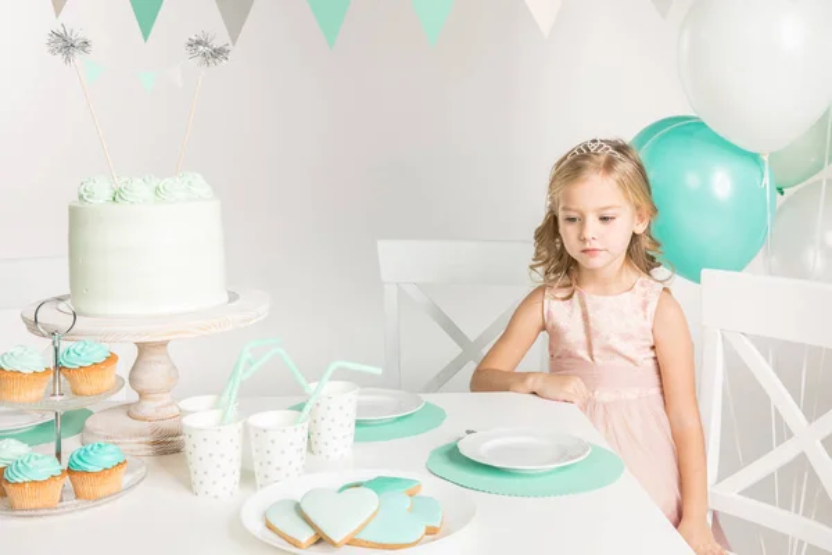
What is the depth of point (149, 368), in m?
1.383
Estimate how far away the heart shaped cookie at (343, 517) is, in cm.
105.4
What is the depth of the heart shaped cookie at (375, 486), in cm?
115.2
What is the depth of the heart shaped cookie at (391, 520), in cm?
104.5
